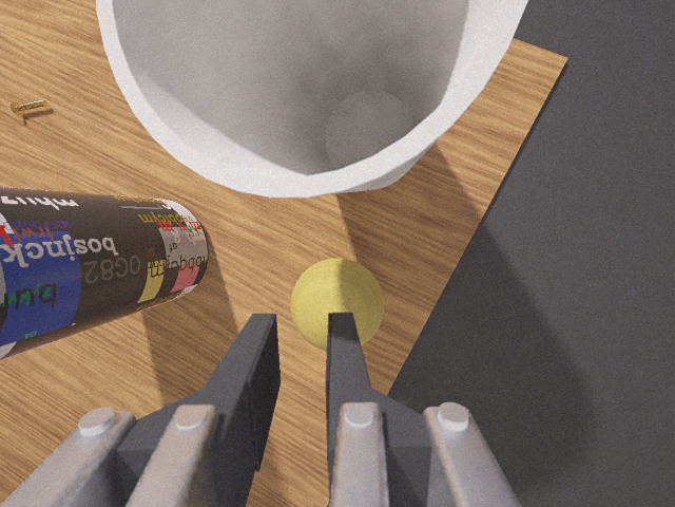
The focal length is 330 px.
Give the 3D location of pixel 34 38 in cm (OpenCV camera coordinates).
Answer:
(-16.7, -11.8, 18.2)

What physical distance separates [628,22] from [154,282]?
215 millimetres

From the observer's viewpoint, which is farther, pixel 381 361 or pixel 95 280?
pixel 381 361

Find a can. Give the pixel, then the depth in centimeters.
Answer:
[89, 261], 10.6 centimeters

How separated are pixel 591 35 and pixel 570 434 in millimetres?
170

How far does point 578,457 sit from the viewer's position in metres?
0.150

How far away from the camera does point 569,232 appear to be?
0.141m

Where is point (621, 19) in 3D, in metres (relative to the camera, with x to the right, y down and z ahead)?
(0.112, -0.092, 0.130)

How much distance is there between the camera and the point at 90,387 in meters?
0.200

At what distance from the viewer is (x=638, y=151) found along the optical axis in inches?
5.25

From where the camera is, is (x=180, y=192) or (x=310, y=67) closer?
(x=310, y=67)

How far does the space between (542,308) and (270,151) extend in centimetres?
13.4

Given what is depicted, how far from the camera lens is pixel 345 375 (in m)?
0.067

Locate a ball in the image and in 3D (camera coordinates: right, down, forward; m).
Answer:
(335,295), at (-0.001, 0.016, 0.123)

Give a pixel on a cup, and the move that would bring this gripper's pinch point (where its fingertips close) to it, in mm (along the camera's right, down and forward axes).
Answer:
(303, 83), offset (-2, -89, 20)

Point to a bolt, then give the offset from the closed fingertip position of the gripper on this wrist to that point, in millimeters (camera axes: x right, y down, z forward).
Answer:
[20,109], offset (-166, -108, 85)

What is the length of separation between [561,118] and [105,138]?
0.223 metres

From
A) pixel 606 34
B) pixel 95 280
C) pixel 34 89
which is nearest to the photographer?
pixel 95 280

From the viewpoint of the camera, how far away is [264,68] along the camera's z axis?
3.79 inches

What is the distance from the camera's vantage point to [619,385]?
144 millimetres

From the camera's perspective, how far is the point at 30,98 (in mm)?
187
